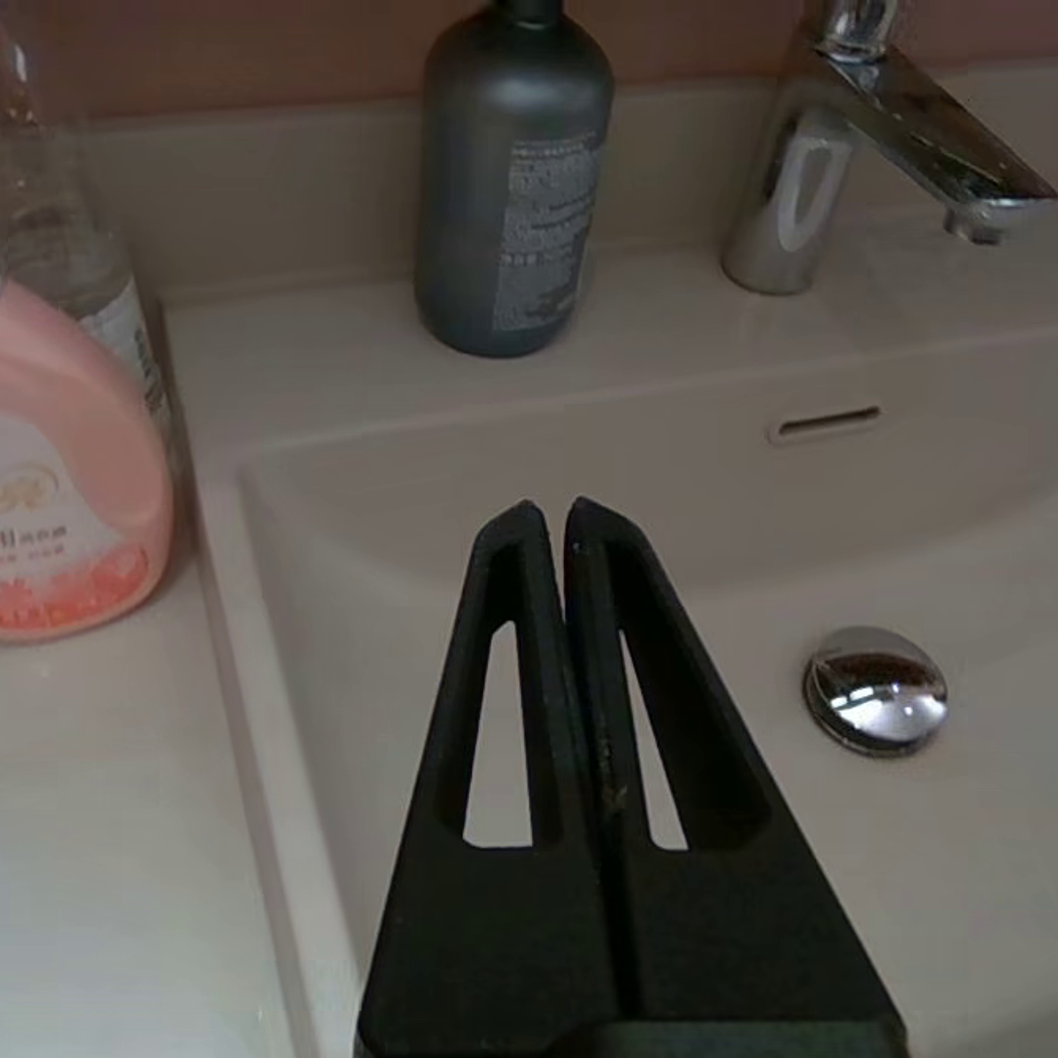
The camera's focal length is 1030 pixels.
Question: Before I do anything, I need to know how wide the round chrome drain plug is.
Answer: 64 mm.

Question: Please determine how far apart the pink pump bottle at column 2, row 463 and the round chrome drain plug at column 874, row 681 are.
Answer: 396 mm.

Question: Camera-wise, the round chrome drain plug or the pink pump bottle, which is closer?
Answer: The pink pump bottle.

